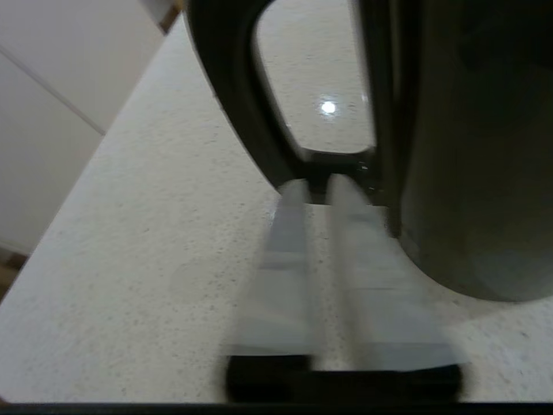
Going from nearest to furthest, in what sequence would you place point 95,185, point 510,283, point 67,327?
point 510,283
point 67,327
point 95,185

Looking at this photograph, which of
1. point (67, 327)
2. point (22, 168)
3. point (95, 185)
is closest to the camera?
point (67, 327)

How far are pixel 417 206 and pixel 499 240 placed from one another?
0.039 m

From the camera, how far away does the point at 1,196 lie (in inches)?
48.66

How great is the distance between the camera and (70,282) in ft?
1.206

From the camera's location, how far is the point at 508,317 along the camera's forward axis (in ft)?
0.761

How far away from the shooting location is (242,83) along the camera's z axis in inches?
5.38

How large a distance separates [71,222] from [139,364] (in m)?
0.186

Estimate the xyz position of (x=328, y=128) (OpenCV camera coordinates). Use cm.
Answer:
(4.8, -7.3, 34.7)

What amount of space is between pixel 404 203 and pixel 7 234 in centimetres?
146.0

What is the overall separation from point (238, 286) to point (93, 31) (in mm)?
1522

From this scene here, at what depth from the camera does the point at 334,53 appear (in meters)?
0.389

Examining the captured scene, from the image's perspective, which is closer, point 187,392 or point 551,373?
point 551,373

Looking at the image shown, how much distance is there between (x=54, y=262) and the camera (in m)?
0.387

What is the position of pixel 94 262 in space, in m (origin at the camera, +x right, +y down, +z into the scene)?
(-0.177, 0.054, 0.368)

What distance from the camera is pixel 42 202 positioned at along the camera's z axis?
1.361m

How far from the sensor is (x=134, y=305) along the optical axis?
12.99 inches

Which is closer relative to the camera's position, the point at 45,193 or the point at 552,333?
the point at 552,333

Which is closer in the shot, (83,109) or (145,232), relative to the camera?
(145,232)

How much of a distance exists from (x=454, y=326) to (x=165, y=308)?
22.5 centimetres

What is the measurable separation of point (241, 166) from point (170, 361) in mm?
180

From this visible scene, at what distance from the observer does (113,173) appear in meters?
0.416

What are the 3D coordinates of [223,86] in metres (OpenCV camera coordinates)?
(-0.019, -0.044, 0.136)
